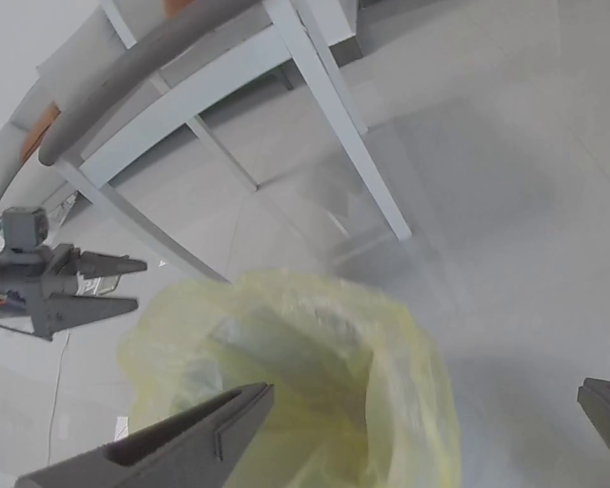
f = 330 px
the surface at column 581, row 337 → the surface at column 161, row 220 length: 48 in.
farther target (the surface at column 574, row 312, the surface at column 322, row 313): The surface at column 574, row 312.
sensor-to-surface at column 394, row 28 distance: 47 in.
